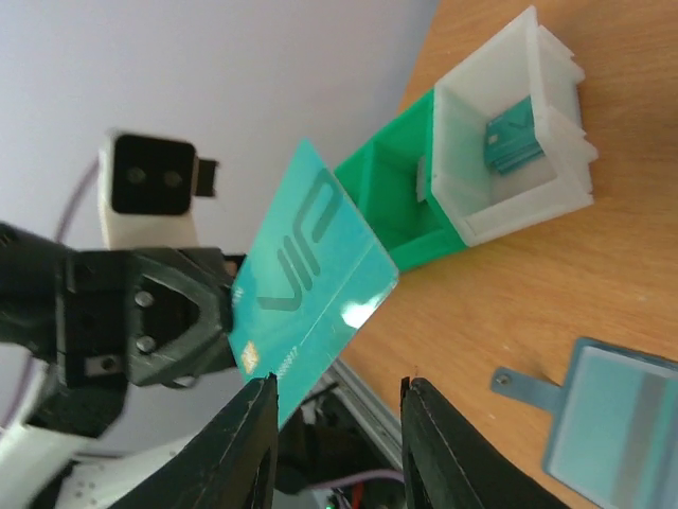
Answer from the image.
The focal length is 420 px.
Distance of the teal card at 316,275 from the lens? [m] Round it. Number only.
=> 0.11
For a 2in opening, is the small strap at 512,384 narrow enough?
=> yes
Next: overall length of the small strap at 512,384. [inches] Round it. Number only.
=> 2
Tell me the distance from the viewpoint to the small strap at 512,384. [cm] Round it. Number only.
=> 32
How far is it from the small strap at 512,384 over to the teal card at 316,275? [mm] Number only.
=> 268
